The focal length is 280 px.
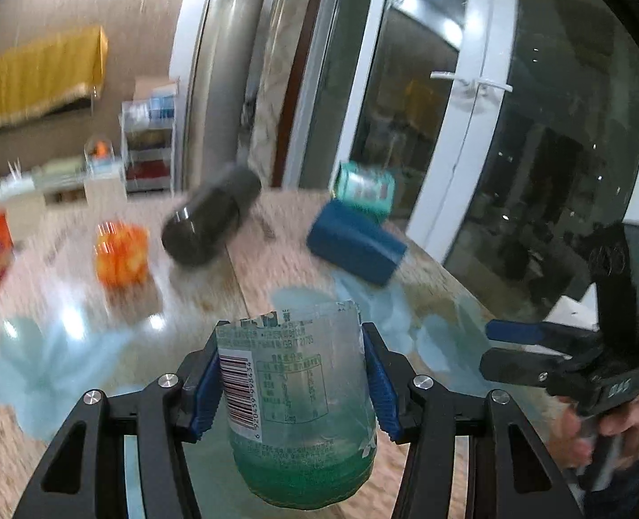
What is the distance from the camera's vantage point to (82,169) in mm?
1146

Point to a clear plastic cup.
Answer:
(297, 403)

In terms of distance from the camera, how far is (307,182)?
1760 millimetres

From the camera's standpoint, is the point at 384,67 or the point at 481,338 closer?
the point at 481,338

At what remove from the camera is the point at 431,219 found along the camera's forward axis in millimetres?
819

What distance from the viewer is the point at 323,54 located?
1274mm

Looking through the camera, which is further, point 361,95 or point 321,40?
point 321,40

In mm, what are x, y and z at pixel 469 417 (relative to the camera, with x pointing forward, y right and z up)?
(65, 47, -48)

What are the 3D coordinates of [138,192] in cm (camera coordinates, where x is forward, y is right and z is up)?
(140.2, -111.9, 42.3)

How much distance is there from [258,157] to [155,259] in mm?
1381

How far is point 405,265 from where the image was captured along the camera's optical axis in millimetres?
401

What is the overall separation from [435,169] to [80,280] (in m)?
0.894

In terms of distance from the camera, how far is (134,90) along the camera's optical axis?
1240 mm

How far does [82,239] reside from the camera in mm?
272

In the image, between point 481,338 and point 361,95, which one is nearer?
point 481,338

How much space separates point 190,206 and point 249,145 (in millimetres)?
1530

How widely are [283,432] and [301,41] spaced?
5.555 ft

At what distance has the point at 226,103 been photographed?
1.347 m
